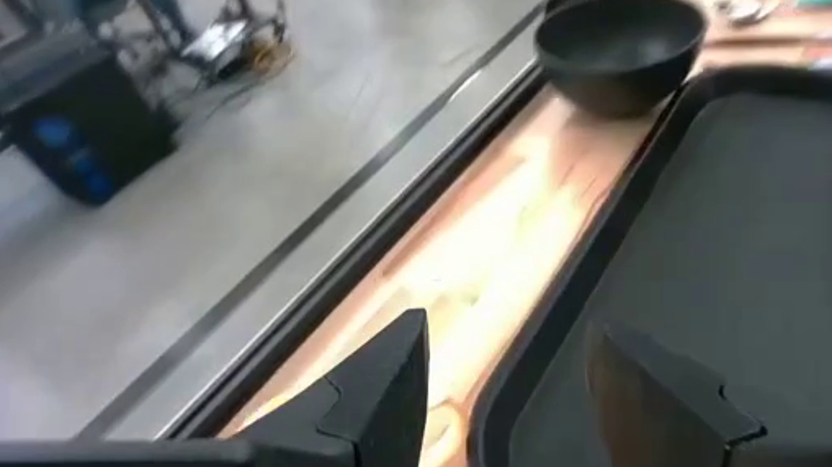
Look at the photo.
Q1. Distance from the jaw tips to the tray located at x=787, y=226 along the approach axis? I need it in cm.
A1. 26.1

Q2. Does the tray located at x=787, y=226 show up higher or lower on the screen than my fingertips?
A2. higher

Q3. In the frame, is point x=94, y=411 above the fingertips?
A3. no

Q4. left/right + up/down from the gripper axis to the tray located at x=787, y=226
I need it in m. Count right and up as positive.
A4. [+0.224, -0.064]

